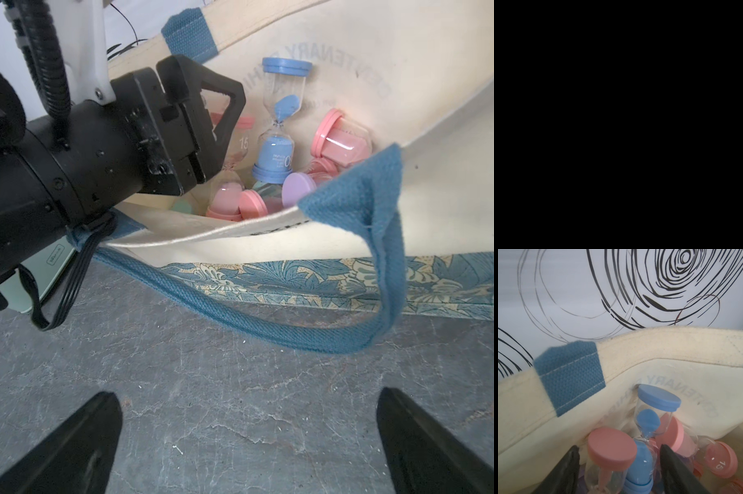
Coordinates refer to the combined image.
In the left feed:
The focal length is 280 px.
- the blue hourglass seen at <277, 128> offset left or right of the gripper: 2.7 centimeters to the right.
- the blue hourglass seen at <277, 128> depth along approach from the fingertips: 23.6 centimeters.
- Up/down (gripper camera) from the tool axis to the blue hourglass seen at <277, 128>: Up.
